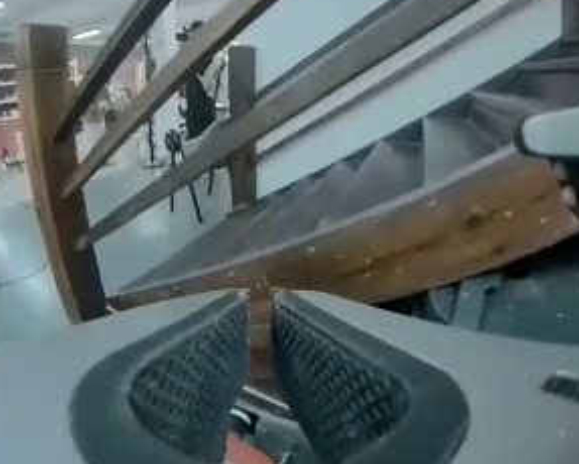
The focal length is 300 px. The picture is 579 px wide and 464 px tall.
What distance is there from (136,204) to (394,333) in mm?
850

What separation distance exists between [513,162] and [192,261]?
1.414 m

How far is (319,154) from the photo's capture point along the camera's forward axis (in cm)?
206.1

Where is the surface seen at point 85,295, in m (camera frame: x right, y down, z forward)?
(-0.890, 0.329, 1.240)

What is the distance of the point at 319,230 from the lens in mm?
707

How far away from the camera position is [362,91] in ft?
5.814

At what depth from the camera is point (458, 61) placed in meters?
1.464

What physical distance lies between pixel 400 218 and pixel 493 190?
0.182m

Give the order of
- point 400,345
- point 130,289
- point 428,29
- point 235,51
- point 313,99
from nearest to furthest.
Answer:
point 400,345 → point 428,29 → point 313,99 → point 130,289 → point 235,51

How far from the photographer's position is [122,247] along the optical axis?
7.069ft

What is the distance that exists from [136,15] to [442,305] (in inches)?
35.23

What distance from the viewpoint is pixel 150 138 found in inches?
145.01

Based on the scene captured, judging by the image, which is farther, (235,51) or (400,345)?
(235,51)

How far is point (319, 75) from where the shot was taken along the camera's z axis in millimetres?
444

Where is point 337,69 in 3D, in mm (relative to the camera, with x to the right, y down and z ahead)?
(81, -249, 429)

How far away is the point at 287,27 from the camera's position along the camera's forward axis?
1790 mm

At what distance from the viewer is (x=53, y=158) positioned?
35.83 inches

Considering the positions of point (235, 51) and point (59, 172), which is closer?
point (59, 172)

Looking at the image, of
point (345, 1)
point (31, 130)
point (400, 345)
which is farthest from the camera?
point (345, 1)

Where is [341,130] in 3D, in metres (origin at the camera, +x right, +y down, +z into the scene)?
(0.357, -0.660, 1.930)

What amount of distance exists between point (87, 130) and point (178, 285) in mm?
4357

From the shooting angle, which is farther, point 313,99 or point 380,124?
point 380,124

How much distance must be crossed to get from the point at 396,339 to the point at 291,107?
0.472 meters
